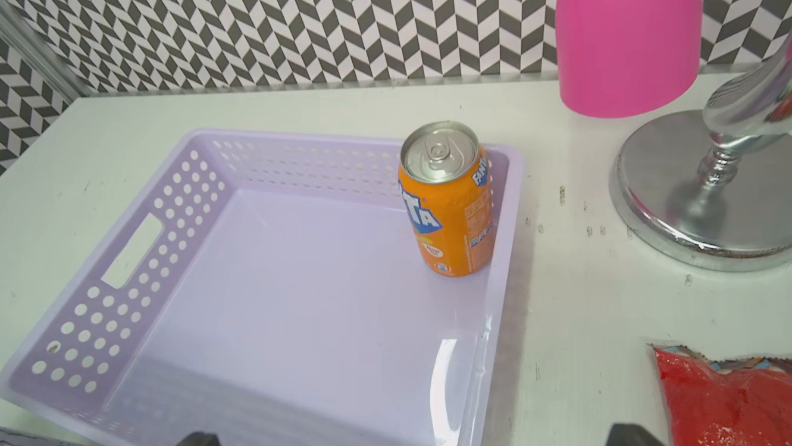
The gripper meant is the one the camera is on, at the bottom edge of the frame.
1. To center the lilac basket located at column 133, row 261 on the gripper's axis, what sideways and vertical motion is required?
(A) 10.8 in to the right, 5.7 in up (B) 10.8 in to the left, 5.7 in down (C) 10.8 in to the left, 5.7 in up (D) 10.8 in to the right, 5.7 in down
(B)
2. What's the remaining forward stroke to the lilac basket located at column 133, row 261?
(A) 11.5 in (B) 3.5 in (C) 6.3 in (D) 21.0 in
(A)
